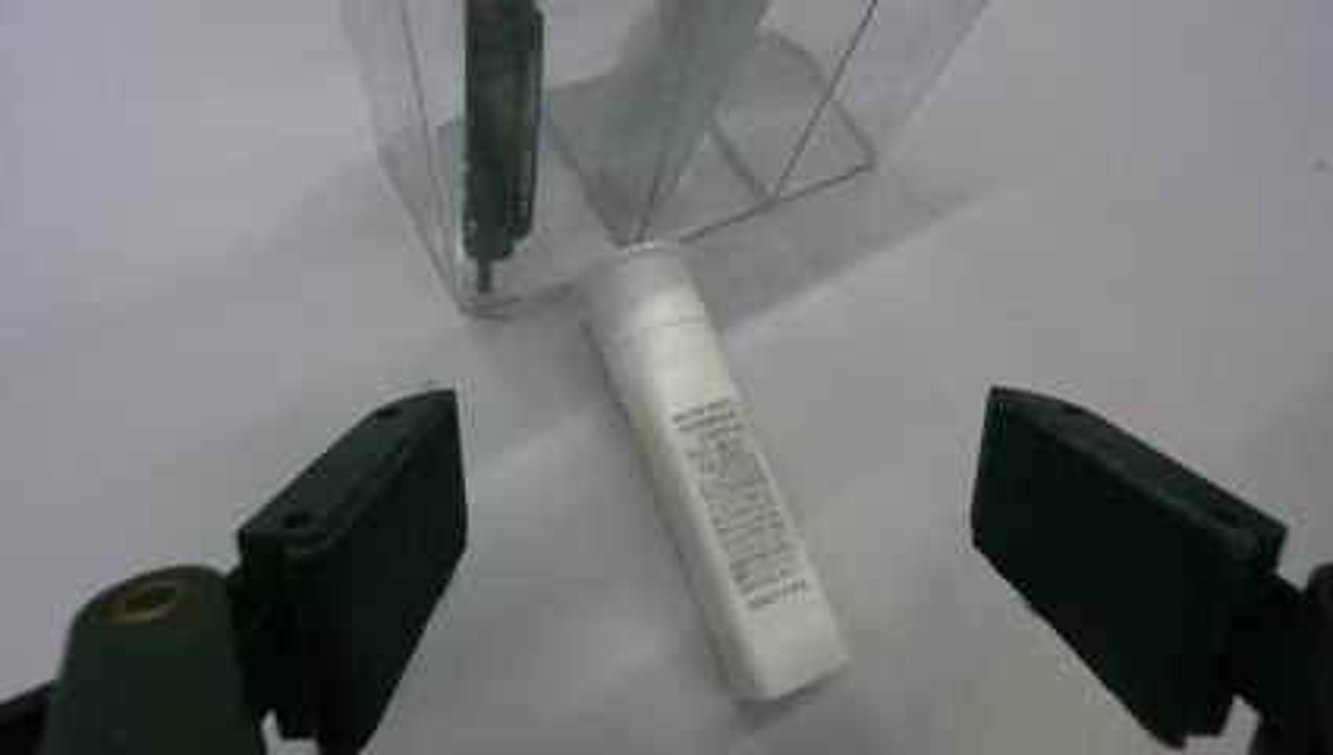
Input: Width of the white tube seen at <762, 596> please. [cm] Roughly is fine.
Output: About 2 cm.
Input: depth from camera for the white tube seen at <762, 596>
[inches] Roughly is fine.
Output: About 5 in.
